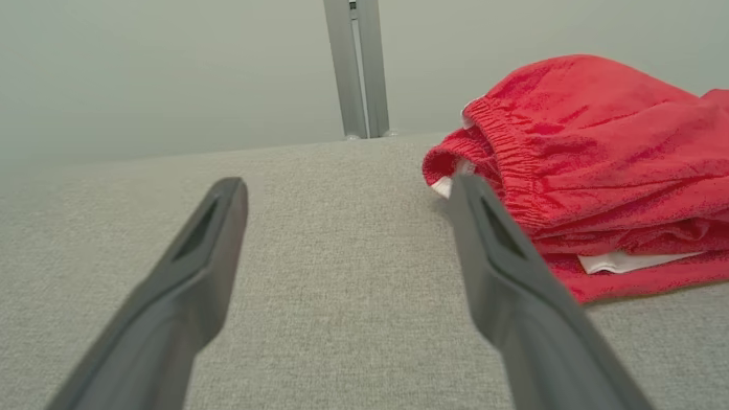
Seen from the camera, point column 564, row 402 lies at a depth of 6.8 cm.
The distance between the lens and point column 268, row 274 is 33.3 cm.
Checking point column 157, row 178 against point column 58, row 370, the one with less depth is point column 58, row 370.
